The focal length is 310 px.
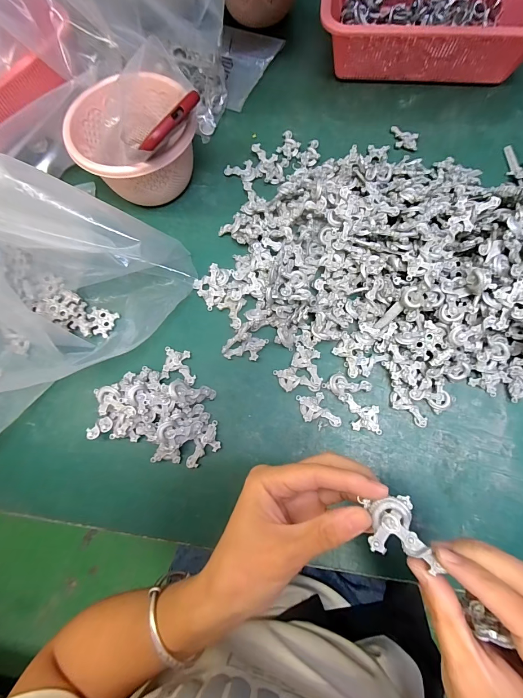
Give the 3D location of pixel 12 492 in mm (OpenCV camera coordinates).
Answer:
(-270, 156, 342)

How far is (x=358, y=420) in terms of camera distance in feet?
1.078

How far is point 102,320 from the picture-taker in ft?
1.236

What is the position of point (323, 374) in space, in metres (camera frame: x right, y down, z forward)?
(0.069, 0.029, 0.350)

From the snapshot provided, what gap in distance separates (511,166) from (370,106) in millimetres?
211

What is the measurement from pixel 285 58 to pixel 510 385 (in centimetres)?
56.5

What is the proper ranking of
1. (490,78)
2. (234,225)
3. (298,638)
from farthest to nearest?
(490,78) > (234,225) > (298,638)

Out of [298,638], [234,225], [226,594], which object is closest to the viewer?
[226,594]

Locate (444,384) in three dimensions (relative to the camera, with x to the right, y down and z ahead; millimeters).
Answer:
(196, 38, 336)

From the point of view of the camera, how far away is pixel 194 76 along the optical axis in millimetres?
442

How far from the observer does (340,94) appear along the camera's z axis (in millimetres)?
472

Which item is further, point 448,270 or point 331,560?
point 448,270

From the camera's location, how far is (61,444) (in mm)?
345

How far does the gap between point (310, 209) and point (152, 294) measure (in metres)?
0.212

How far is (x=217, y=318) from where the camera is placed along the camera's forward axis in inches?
14.80

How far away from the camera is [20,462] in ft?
1.149

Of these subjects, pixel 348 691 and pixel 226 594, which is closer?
pixel 226 594

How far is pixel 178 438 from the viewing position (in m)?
0.321

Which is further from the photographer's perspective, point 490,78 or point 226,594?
point 490,78

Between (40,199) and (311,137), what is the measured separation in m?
0.361

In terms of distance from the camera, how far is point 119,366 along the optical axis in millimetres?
360

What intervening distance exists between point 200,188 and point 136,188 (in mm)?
92

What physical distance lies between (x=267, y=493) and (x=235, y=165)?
0.419 meters
